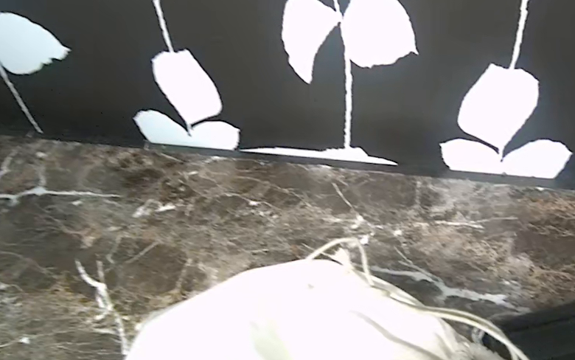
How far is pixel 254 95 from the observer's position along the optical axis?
0.602m

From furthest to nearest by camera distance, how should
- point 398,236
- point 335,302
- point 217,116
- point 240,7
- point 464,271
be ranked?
point 217,116, point 240,7, point 398,236, point 464,271, point 335,302

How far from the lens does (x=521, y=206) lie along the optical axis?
1.621 ft

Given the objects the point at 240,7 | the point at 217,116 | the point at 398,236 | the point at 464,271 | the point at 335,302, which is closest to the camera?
the point at 335,302

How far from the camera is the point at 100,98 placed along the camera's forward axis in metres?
0.672

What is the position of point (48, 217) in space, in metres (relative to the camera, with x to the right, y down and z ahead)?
(-0.257, 0.040, 0.577)

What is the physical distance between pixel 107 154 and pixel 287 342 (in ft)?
1.385

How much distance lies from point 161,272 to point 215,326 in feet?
0.660

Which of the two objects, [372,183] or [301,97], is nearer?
[372,183]

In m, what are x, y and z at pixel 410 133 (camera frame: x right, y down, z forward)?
(0.146, -0.050, 0.570)

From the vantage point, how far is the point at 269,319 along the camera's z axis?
1.024 ft

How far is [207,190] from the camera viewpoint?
57.5 centimetres

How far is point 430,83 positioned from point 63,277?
415mm

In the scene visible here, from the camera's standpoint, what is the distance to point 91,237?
21.45 inches

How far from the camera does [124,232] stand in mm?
546

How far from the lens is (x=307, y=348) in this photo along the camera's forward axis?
30.4cm

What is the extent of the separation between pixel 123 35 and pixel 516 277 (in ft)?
1.608

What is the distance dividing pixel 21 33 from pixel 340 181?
1.359ft

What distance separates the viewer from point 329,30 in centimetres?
52.1

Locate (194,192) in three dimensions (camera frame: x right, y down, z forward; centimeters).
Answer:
(-10.1, 1.5, 57.5)

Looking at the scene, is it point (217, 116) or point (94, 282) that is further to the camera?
point (217, 116)

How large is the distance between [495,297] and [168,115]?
447 mm

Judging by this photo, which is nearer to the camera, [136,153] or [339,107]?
[339,107]
